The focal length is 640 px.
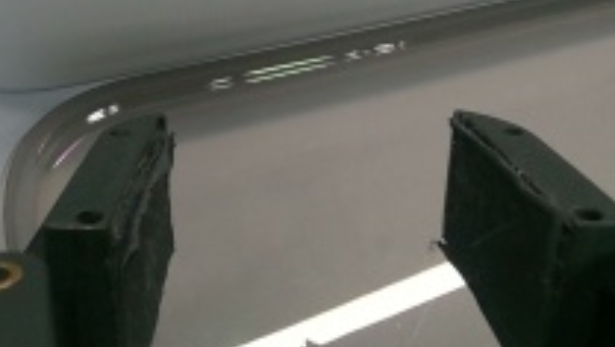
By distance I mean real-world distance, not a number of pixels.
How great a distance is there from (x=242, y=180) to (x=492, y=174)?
0.080 m

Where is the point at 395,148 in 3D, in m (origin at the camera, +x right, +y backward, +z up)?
(0.023, -0.176, 0.007)

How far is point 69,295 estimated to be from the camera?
0.228 feet

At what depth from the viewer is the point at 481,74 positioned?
0.198m

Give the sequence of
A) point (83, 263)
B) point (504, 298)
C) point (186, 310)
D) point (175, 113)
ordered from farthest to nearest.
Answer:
point (175, 113) > point (186, 310) > point (504, 298) > point (83, 263)

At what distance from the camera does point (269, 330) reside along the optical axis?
0.141m

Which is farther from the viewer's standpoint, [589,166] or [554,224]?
[589,166]

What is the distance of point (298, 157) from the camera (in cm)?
16.8

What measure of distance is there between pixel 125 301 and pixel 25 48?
0.094 meters

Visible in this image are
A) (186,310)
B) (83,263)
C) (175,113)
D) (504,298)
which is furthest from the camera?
(175,113)

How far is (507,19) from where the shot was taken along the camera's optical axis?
0.698 ft

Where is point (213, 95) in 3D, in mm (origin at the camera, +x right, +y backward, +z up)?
(-26, -173, 22)

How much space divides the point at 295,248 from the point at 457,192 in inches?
2.29

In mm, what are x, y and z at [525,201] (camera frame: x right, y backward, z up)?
(27, -83, -3)

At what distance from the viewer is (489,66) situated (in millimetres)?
201

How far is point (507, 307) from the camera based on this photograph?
0.089m

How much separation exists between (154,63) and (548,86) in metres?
0.119

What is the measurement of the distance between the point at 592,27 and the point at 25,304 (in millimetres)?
211

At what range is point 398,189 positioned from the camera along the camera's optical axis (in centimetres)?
16.8

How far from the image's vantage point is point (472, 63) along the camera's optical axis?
0.200 m

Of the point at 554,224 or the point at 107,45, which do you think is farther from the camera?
the point at 107,45

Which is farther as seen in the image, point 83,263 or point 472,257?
point 472,257

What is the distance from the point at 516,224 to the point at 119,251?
5.0cm
